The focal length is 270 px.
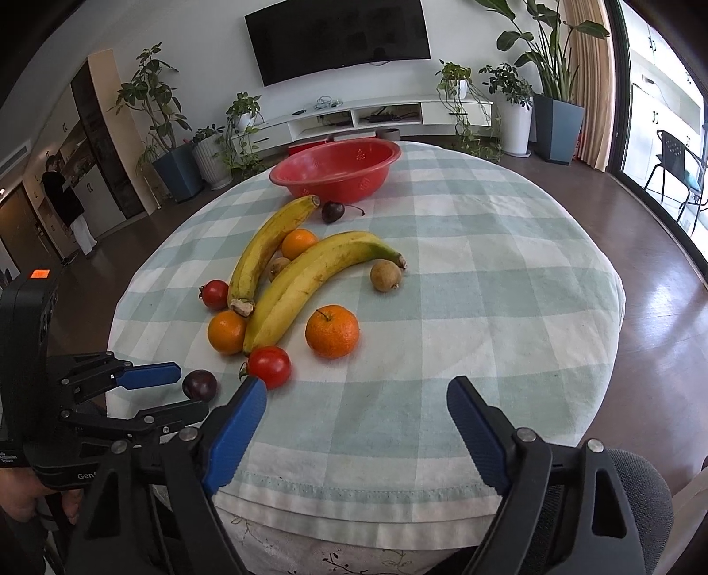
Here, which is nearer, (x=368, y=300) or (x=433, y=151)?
(x=368, y=300)

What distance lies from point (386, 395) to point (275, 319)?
0.098 metres

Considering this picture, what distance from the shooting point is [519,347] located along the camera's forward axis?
169mm

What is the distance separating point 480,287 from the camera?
0.214 metres

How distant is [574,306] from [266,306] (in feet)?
0.848

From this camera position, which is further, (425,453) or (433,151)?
(433,151)

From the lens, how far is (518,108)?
128.4cm

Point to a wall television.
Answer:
(338, 37)

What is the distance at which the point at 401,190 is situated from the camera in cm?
35.1

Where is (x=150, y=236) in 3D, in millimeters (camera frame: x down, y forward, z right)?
(-614, 1806, -1777)

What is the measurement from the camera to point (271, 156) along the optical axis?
6.729 feet

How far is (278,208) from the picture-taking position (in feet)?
1.252

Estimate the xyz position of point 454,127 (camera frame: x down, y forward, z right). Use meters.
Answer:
(-1.496, 1.783, 0.825)

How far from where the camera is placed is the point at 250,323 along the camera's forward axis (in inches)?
7.66

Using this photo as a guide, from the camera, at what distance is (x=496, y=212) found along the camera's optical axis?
0.285m

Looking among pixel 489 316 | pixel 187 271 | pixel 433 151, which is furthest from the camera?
pixel 433 151

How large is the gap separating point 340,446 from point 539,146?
2531 mm

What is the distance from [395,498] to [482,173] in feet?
1.458
